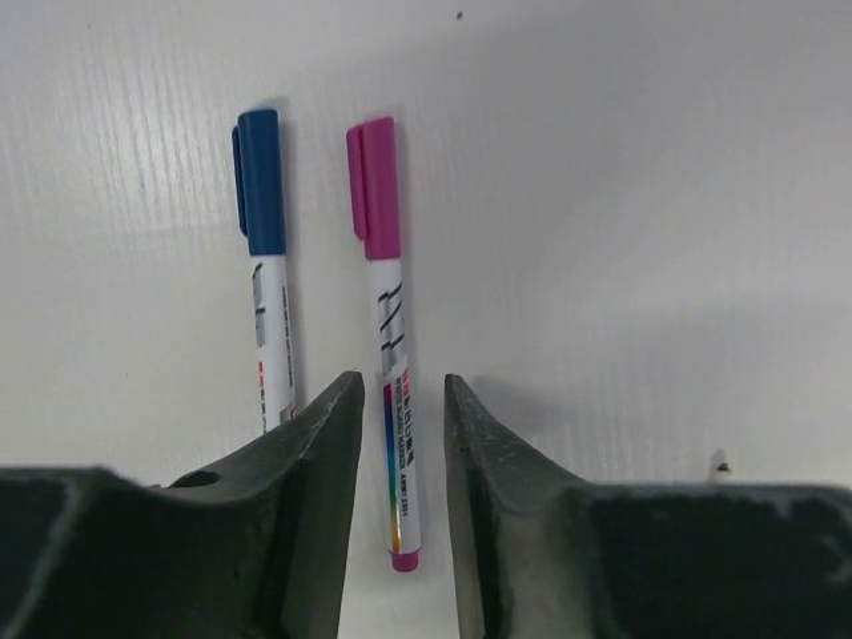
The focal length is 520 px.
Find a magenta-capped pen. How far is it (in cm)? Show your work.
Pixel: (370, 143)
Opposite edges: (369, 121), (405, 571)
Apparent span = sqrt((405 - 369)**2 + (571 - 121)**2) = 451 px
Real span ~ 13.9 cm
Depth = focal length * real span / apparent span = 520 * 13.9 / 451 = 16.0 cm
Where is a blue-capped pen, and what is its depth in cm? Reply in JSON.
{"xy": [256, 132], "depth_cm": 14.8}
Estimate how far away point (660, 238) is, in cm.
16.2
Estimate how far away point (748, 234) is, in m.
0.163
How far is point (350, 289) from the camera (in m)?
0.162
